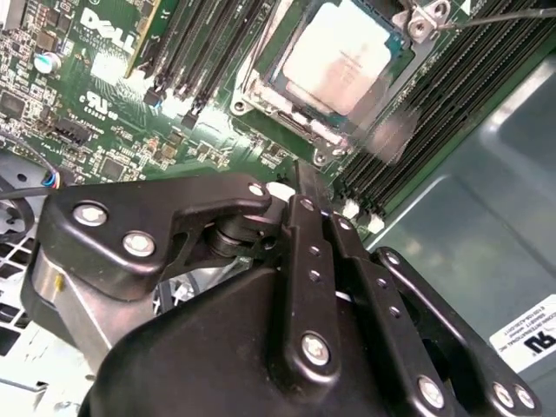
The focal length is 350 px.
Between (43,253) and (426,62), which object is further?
(426,62)

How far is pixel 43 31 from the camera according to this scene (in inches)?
6.36

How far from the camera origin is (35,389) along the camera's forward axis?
0.185 m

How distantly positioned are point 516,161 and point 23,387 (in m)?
0.281

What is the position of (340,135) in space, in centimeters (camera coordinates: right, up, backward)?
(3.5, 3.9, -19.2)

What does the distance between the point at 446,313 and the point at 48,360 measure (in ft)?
0.605

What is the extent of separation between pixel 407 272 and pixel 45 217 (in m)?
0.103

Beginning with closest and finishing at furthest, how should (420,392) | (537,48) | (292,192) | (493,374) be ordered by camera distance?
(420,392), (493,374), (292,192), (537,48)

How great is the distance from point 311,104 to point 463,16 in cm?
8.4

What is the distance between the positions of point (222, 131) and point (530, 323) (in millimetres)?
166

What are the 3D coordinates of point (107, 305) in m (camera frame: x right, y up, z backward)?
(-0.033, -0.019, -0.067)

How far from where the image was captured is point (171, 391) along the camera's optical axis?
0.166ft

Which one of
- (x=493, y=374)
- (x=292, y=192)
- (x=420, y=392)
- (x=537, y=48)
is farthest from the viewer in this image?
(x=537, y=48)

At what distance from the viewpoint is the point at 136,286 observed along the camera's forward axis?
6.7 centimetres

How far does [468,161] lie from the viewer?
19.2 centimetres

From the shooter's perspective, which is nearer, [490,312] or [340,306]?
[340,306]

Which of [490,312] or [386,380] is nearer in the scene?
[386,380]

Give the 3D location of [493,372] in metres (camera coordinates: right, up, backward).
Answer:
(0.054, -0.041, -0.085)

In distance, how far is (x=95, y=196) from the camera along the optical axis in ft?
0.244

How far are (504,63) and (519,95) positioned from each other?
0.021 m

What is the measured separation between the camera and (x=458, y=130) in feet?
0.644

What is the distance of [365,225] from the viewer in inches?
8.28

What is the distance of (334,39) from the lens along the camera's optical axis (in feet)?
0.536
